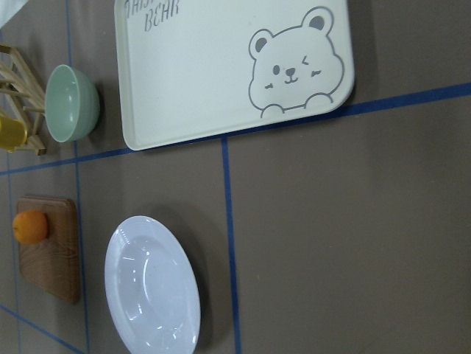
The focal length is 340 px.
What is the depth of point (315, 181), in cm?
35.6
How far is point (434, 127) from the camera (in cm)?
28.5
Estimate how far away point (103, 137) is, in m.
0.619
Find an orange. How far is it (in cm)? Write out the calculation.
Location: (30, 224)
Endpoints: (30, 210), (30, 244)
Apparent span = 244 − 210 = 34 px
Actual span ≈ 7.4 cm
Distance = focal length × actual span ÷ apparent span = 340 × 7.4 ÷ 34 = 74.0 cm
